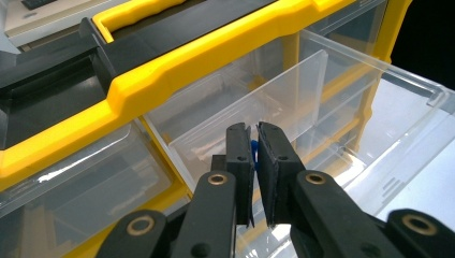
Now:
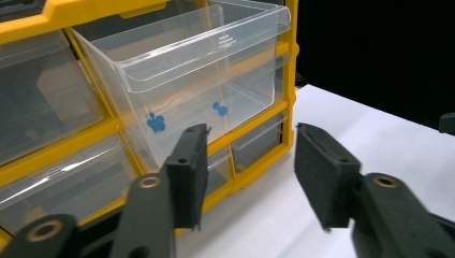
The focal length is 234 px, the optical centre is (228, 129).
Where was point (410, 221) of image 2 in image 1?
on the gripper
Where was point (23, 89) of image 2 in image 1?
[92, 181]
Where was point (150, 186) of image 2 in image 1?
on the gripper
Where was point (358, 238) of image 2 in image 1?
on the gripper
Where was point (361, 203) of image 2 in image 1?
on the gripper
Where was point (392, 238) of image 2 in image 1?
on the gripper
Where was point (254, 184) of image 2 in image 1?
hidden
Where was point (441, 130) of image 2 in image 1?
out of view
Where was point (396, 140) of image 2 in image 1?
out of view
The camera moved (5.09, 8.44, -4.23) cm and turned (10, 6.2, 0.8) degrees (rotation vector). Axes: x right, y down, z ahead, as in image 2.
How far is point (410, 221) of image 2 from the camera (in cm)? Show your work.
Same point in image 1: it moves with the camera, so can't triangulate
Depth ~ 5.3 cm
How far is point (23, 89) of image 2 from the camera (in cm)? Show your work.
Same point in image 1: (92, 181)
Lens distortion: small
Without the rotation = (92, 181) rotated by (-10, -6.2, -0.8) degrees = (47, 234)
Disparity in y = 234 - 89 = 145 px
Pixels from centre = 234 - 129 = 105 px
Depth = (focal length * move down - pixels from centre * move ahead) / disparity = (234 * 8.44 - 105 * (-4.23)) / 145 = (1974.96 - (-444.15)) / 145 = 2419.11 / 145 = 16.7 cm
